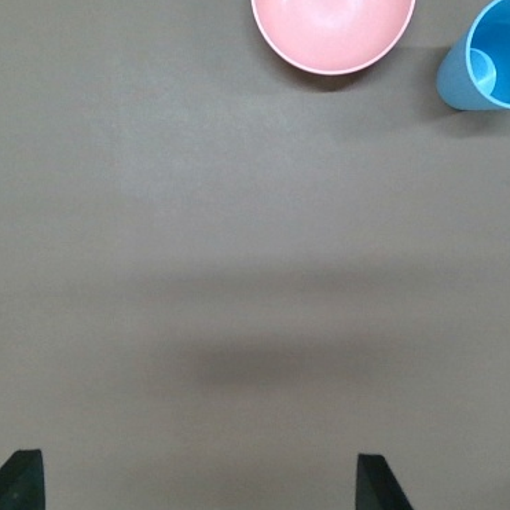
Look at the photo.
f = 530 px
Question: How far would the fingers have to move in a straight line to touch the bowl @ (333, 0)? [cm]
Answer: ~43.5 centimetres

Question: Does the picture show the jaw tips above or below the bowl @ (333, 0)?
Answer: below

